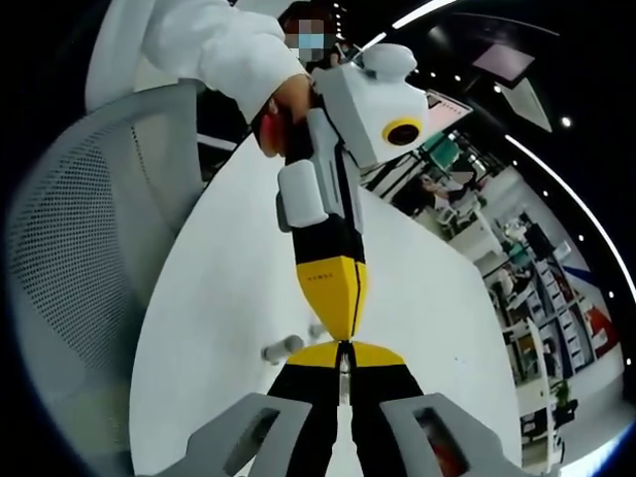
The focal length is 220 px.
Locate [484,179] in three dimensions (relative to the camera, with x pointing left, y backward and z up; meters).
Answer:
(-4.472, -4.529, 1.660)

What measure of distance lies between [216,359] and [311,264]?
0.171 metres

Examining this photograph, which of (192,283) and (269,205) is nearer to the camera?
(192,283)

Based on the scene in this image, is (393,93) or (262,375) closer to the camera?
(393,93)

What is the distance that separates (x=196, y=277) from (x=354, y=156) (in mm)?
215

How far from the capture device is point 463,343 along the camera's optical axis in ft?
1.443

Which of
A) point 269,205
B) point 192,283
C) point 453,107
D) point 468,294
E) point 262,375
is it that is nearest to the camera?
point 262,375

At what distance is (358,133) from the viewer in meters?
0.128

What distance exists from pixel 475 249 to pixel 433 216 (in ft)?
4.050

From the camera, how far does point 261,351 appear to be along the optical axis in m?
0.218

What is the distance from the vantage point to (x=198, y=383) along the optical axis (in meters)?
0.158

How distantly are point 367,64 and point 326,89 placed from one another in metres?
0.033

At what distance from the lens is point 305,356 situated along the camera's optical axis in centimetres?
9.0

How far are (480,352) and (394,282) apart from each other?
42.4cm

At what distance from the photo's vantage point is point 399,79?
0.359 feet

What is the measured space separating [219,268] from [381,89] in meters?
0.253

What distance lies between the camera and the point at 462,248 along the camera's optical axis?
2886 mm

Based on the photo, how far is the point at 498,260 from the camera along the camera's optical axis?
283.3 cm

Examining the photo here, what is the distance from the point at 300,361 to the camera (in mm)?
85

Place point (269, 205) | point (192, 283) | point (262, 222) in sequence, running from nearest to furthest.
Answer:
1. point (192, 283)
2. point (262, 222)
3. point (269, 205)

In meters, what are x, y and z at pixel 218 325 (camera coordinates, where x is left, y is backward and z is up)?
(0.112, -0.211, -0.094)

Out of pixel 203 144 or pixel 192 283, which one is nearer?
pixel 192 283

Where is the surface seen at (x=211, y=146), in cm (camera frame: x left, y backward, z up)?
(41.7, -73.1, 35.7)
